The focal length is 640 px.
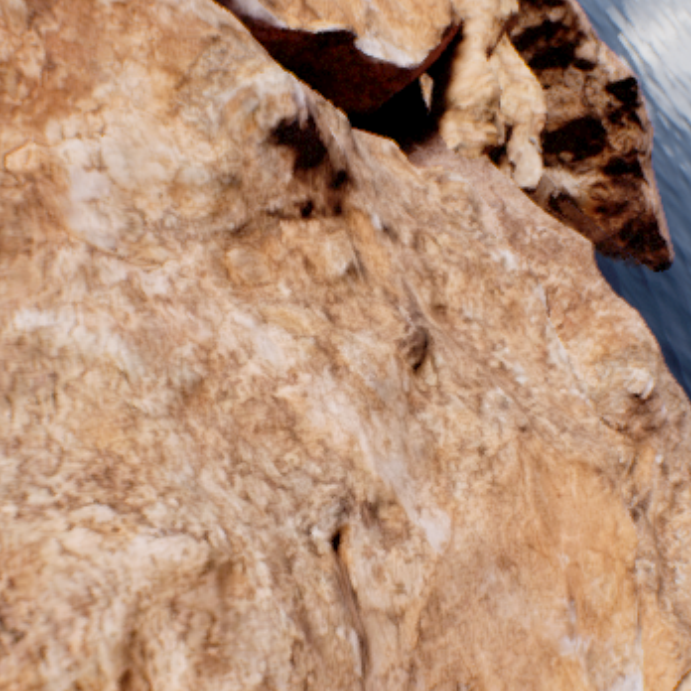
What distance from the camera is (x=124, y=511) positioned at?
12.7m

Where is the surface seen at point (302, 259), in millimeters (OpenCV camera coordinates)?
(-1402, -2782, 21777)

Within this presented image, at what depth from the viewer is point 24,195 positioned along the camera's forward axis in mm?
16806

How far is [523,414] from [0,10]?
65.5ft

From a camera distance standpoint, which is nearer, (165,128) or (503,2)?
(165,128)

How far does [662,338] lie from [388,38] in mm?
41828

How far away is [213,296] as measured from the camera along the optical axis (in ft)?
62.0

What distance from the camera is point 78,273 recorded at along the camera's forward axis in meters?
16.6

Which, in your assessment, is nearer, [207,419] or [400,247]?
[207,419]

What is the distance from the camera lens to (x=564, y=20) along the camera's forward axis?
55.3 meters

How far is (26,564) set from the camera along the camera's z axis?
36.4 feet

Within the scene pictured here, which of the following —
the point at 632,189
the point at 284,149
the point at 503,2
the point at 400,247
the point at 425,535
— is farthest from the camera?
the point at 632,189

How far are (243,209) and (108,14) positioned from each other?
6.91 metres

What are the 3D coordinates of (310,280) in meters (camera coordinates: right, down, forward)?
(-1.13, -2.04, 21.55)

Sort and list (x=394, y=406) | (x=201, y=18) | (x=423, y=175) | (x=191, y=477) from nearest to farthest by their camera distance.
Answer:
(x=191, y=477) < (x=394, y=406) < (x=201, y=18) < (x=423, y=175)

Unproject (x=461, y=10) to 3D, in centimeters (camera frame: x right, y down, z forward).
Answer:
(787, -2213, 4483)

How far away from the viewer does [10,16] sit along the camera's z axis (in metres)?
18.3

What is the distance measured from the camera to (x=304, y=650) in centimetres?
1296

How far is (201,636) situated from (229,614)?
2.31 ft

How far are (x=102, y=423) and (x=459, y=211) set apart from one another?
22402mm

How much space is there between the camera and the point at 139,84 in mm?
20564

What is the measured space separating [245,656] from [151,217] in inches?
493

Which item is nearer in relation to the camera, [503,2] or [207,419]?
[207,419]
